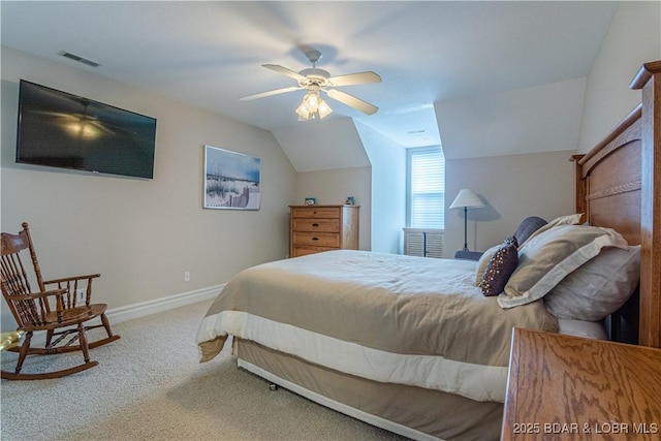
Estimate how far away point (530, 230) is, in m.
2.795
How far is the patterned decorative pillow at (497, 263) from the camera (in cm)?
139.3
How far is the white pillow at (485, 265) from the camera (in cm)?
164.5
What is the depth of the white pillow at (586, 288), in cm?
111.8
